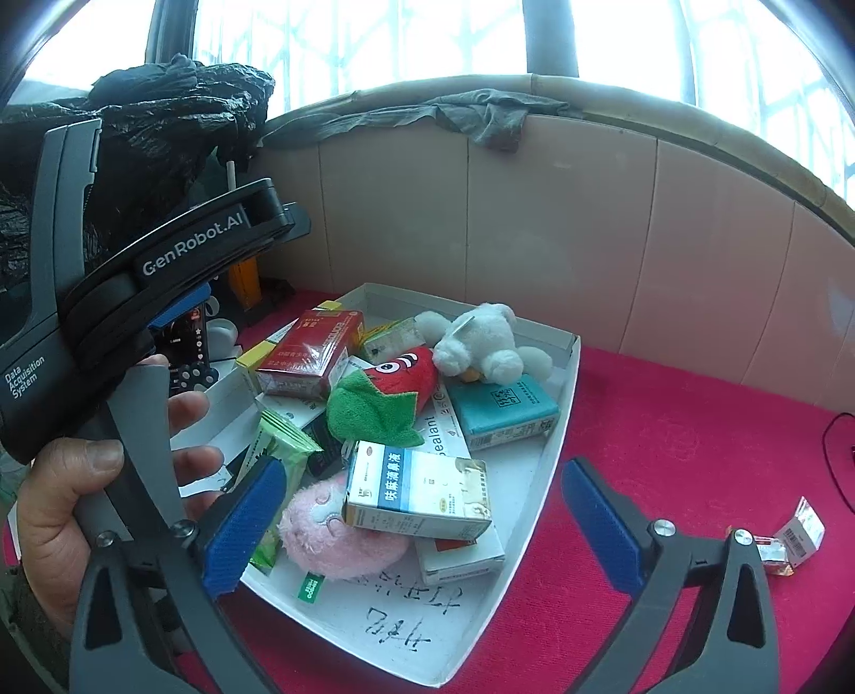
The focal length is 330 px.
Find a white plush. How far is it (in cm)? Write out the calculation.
Location: (479, 340)
Edges: (479, 305), (488, 382)
Apparent size = sqrt((488 - 479)^2 + (382 - 305)^2) = 78 px
True size ≈ 5.6 cm
Distance from the camera = focal length * true size / apparent size = 330 * 5.6 / 78 = 23.7 cm
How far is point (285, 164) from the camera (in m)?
0.37
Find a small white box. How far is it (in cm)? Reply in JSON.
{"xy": [443, 560], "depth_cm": 14.2}
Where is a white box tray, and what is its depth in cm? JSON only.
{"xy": [414, 630], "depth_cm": 13.2}
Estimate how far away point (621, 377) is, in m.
0.30
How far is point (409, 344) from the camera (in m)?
0.26
